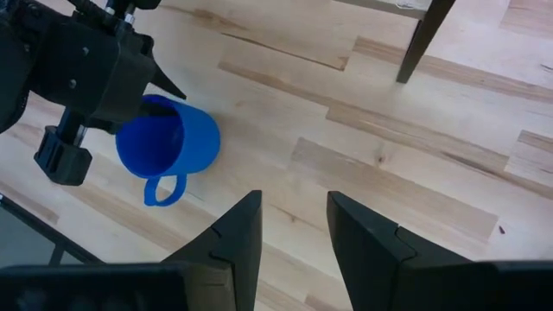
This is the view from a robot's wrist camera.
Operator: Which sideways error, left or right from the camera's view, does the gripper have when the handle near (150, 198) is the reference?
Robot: right
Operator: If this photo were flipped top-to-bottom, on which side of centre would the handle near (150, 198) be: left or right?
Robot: left
